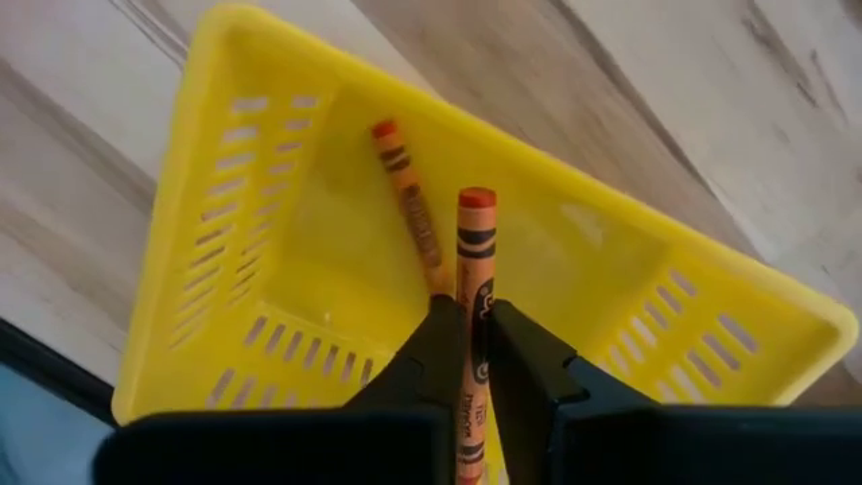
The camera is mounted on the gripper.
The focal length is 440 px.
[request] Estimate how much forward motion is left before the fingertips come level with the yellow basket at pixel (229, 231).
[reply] 17 millimetres
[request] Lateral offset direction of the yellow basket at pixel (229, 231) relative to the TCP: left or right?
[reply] Left
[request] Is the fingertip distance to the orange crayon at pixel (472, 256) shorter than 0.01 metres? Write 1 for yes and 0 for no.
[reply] 0
